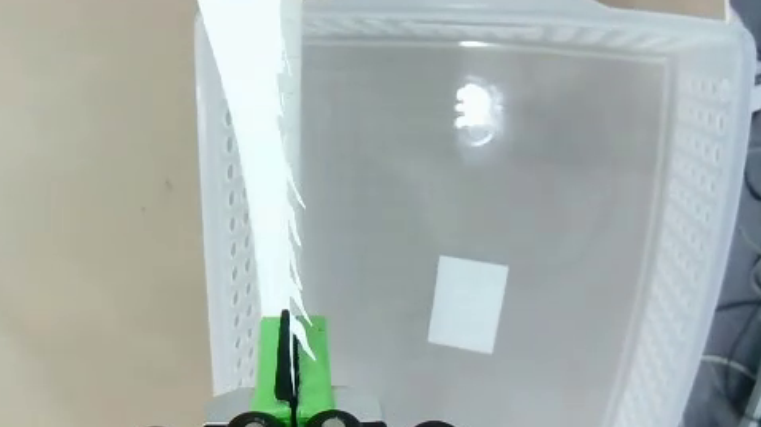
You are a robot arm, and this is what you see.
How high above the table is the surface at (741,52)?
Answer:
7.6 centimetres
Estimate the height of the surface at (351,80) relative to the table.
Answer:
0.0 centimetres
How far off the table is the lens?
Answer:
27.9 centimetres
